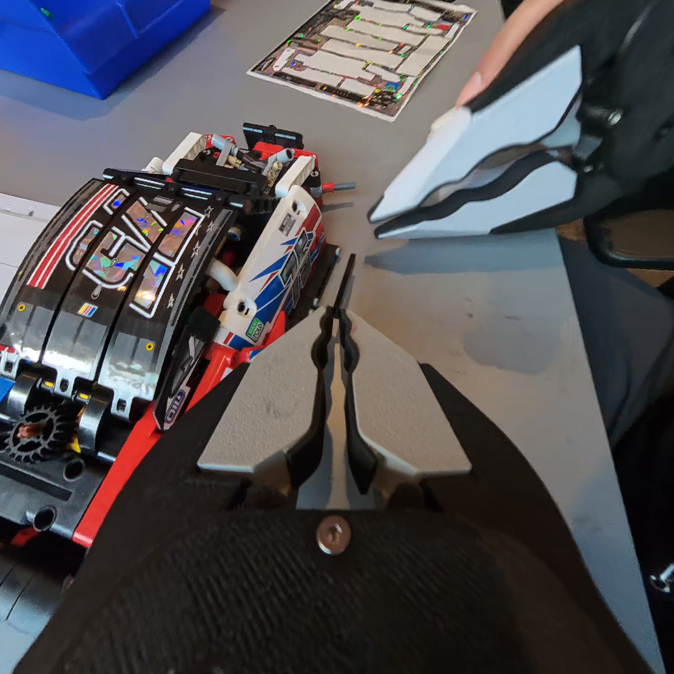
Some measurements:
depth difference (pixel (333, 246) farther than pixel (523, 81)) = 7 cm
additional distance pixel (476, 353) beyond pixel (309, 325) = 5 cm
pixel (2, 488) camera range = 10 cm
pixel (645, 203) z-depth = 22 cm
